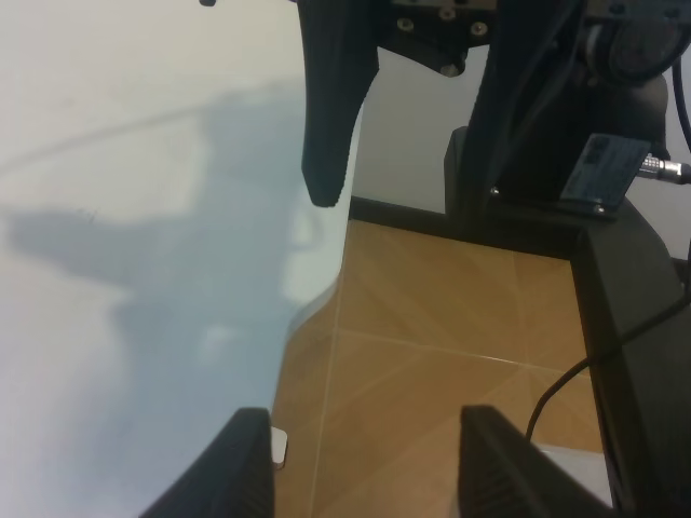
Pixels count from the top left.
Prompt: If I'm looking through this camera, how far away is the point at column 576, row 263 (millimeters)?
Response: 468 mm.

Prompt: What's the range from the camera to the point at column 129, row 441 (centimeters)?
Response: 30.5 cm.

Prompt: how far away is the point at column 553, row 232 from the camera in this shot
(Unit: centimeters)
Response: 47.3 cm.

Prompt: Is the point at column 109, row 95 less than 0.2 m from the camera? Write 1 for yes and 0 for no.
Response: 0

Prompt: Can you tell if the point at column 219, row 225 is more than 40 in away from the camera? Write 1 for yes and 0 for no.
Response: 0

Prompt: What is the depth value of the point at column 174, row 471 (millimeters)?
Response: 299 mm.

